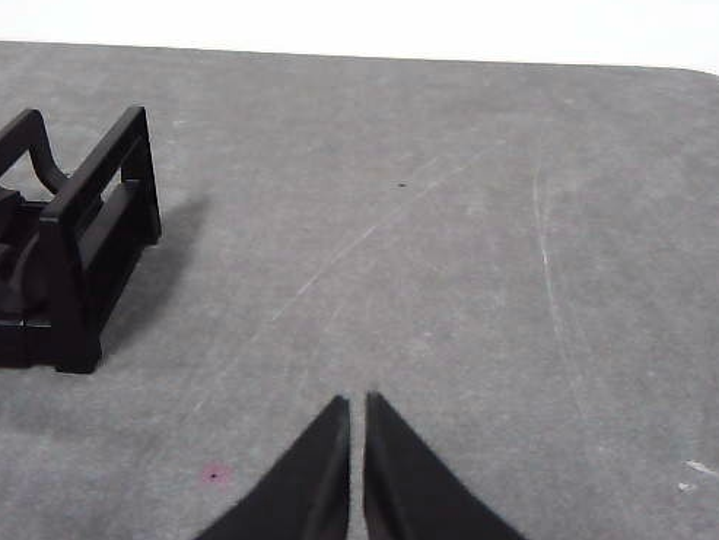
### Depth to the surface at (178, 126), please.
0.514 meters

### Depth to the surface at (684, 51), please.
0.690 meters

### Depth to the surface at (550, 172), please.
0.481 meters

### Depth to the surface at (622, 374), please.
0.307 meters

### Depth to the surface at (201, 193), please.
0.426 meters

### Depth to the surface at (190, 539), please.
0.227 meters

